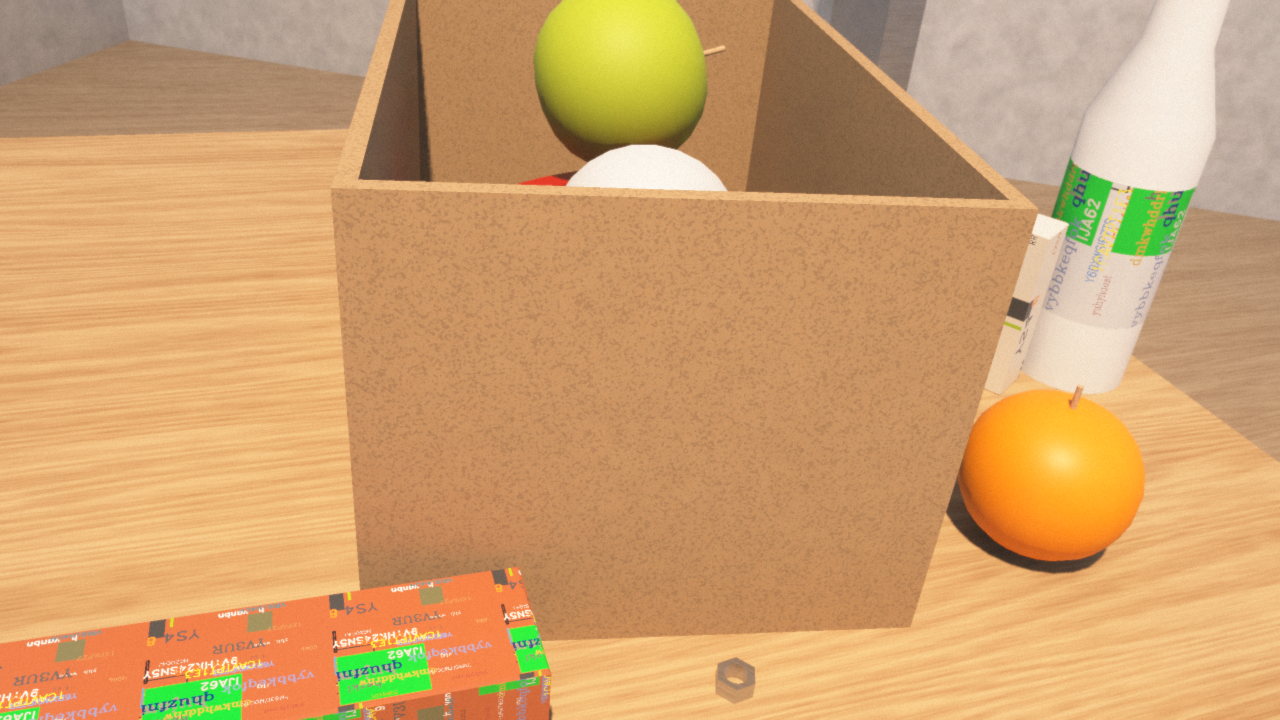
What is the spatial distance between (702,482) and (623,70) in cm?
17.7

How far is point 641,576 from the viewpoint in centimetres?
35.8

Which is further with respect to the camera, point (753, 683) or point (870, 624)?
point (870, 624)

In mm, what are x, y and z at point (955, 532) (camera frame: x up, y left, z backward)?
(-73, -134, -440)

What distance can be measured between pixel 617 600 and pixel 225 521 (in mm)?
163

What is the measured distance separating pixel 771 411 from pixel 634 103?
0.159 meters

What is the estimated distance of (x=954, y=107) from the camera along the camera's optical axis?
3360mm

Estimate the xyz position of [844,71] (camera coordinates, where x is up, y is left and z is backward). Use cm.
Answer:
(12.4, -8.8, -44.4)

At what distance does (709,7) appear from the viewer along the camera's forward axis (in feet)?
1.801

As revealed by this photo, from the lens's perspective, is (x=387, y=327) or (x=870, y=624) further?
(x=870, y=624)

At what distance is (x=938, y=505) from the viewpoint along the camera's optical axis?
0.358 m

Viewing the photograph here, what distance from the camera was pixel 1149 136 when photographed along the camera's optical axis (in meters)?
0.479

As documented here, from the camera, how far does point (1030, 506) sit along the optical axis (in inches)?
15.61

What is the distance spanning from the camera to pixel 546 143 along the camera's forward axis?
1.891ft

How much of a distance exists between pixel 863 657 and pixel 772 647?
0.109ft

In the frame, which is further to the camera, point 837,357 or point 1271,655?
point 1271,655

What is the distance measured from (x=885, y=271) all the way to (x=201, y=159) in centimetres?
57.0

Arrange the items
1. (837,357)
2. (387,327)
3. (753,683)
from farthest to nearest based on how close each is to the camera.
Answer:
(753,683) > (837,357) > (387,327)

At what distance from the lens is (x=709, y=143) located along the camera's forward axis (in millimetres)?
589

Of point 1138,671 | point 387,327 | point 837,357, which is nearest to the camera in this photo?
point 387,327

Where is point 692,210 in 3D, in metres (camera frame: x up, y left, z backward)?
(0.042, -0.015, -0.287)

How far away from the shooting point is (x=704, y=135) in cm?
58.6

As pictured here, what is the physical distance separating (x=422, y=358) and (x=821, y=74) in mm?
262
